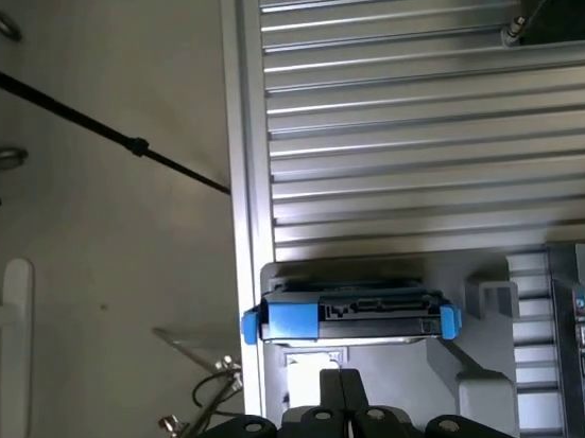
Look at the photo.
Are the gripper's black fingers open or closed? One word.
Closed
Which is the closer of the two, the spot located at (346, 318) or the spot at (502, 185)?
The spot located at (346, 318).
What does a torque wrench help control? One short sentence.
It helps control how tightly a bolt or nut is fastened.
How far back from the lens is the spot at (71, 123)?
Roughly 52.0 inches.
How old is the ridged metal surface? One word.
Unknown
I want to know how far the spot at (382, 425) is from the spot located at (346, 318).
Roughly 4.7 inches.
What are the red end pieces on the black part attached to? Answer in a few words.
They're blue, not red.
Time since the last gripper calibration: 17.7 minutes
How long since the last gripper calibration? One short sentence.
It has been 17.7 minutes since the last gripper calibration.
